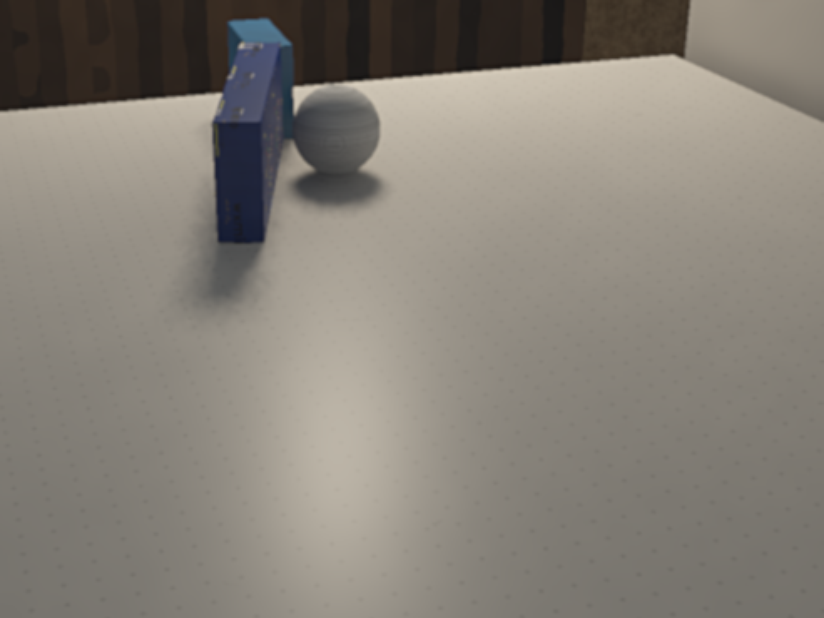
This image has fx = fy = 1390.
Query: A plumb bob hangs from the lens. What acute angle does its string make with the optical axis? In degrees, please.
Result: approximately 67 degrees
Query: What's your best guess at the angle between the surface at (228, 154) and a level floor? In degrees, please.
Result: approximately 90 degrees
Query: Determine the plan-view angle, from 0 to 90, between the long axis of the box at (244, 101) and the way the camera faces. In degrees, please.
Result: approximately 2 degrees
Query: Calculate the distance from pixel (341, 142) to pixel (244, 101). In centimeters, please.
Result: approximately 10.7 centimetres
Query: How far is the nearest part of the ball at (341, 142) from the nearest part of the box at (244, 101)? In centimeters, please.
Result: approximately 1.2 centimetres
